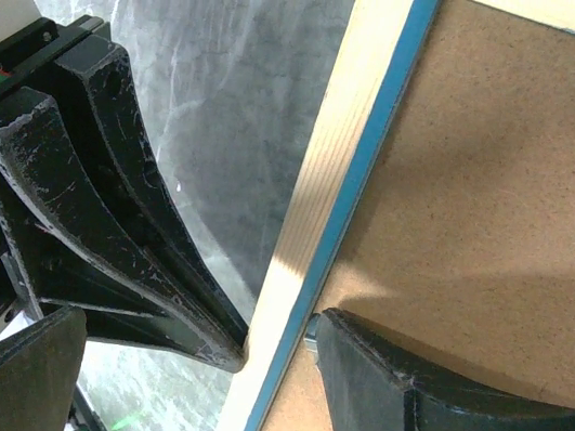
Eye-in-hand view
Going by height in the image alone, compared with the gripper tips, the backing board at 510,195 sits higher.
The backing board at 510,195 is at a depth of 10 cm.
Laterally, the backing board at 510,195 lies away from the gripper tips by 7 cm right.
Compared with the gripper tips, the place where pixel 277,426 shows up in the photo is lower.
